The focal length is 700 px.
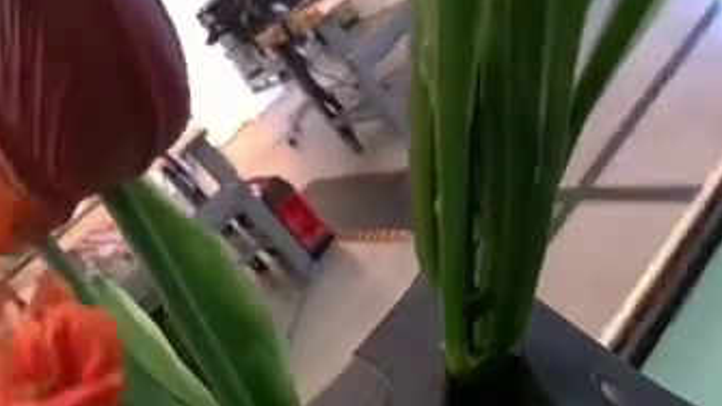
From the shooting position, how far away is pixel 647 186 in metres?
2.118

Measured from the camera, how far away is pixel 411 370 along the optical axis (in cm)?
7.2

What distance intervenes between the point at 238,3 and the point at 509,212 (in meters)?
3.793

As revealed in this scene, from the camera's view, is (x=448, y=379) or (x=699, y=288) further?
(x=699, y=288)

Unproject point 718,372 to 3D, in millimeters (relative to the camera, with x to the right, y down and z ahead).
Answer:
(194, 92, 370)

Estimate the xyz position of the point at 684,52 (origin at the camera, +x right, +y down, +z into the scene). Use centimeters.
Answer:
(125.4, -58.2, 262.2)

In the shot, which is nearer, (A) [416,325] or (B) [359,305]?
(A) [416,325]

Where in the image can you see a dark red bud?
(27,24)

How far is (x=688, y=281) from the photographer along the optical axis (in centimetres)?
43.4

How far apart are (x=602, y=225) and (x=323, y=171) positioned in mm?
2158

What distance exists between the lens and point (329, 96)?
385.3cm

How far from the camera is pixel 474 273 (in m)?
0.076

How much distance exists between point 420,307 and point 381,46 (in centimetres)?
370.5

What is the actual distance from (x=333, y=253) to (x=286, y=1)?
140.2 centimetres

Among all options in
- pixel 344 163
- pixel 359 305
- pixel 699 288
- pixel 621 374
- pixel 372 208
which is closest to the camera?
pixel 621 374

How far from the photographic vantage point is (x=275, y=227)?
3169 mm

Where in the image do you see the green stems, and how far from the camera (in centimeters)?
(474, 353), 7.9 centimeters

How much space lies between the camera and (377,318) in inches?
101.02

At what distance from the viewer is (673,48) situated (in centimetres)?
272.2
